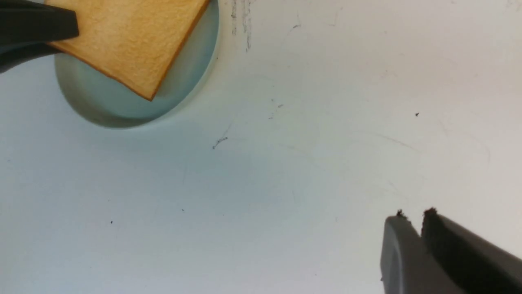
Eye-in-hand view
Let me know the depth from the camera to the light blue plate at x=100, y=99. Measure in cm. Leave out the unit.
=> 37.7
